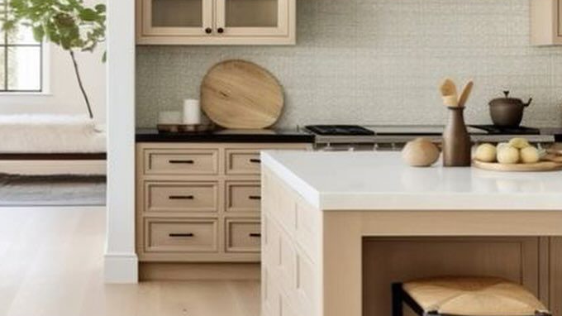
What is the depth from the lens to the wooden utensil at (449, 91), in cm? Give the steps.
Edge pixels: (449, 78), (449, 107)
Actual span parallel to the image plane ≈ 10.2 cm
Span in pixels = 107 - 78 = 29 px
Focal length ≈ 950 px
Distance from the camera = focal length · actual span / span in pixels = 950 · 10.2 / 29 = 334.1 cm
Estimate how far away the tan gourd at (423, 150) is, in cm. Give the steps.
Edge pixels: (401, 152), (440, 152)
Actual span parallel to the image plane ≈ 13.5 cm
Span in pixels = 440 - 401 = 39 px
Distance from the camera = focal length · actual span / span in pixels = 950 · 13.5 / 39 = 328.8 cm
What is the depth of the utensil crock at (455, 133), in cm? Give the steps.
Edge pixels: (456, 107), (456, 167)
Actual span parallel to the image plane ≈ 21.2 cm
Span in pixels = 167 - 107 = 60 px
Distance from the camera = focal length · actual span / span in pixels = 950 · 21.2 / 60 = 335.7 cm
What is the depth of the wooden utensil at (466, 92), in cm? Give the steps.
Edge pixels: (472, 80), (459, 106)
Actual span parallel to the image plane ≈ 9.9 cm
Span in pixels = √((472 - 459)² + (106 - 80)²) = 29 px
Distance from the camera = focal length · actual span / span in pixels = 950 · 9.9 / 29 = 324.3 cm
